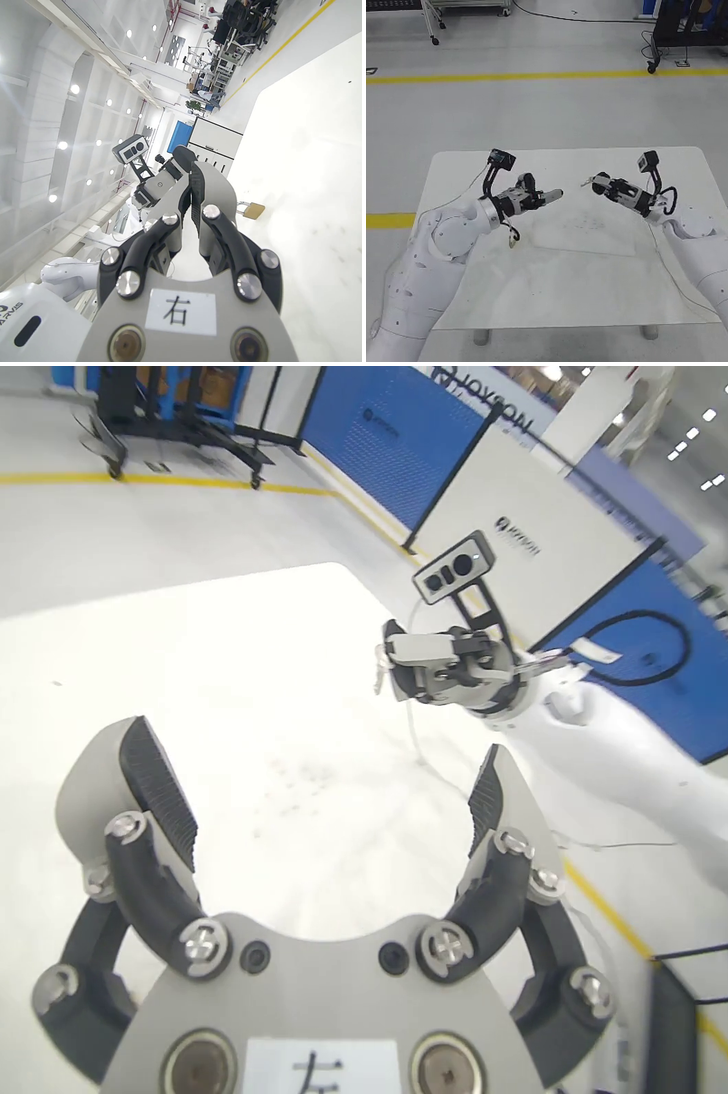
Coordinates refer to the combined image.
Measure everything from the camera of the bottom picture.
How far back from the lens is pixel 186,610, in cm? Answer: 40.2 centimeters
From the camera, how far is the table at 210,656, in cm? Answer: 38.6 centimeters
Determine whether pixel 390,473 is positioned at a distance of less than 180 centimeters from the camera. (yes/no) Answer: No
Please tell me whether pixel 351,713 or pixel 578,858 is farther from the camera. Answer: Pixel 578,858
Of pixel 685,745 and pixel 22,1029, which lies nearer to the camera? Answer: Pixel 22,1029
